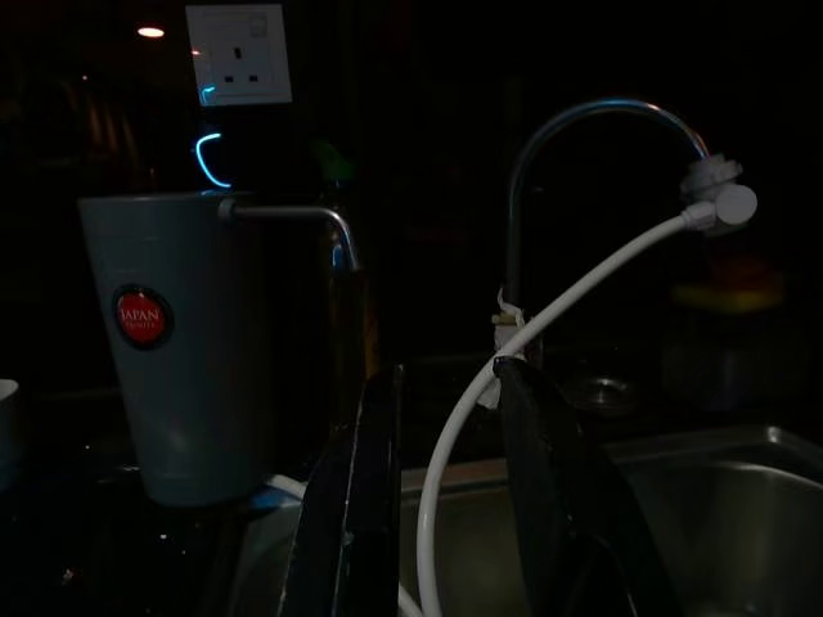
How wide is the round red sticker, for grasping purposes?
Looks like 3.9 cm.
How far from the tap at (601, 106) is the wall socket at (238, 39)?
Best guess: 31.7 cm.
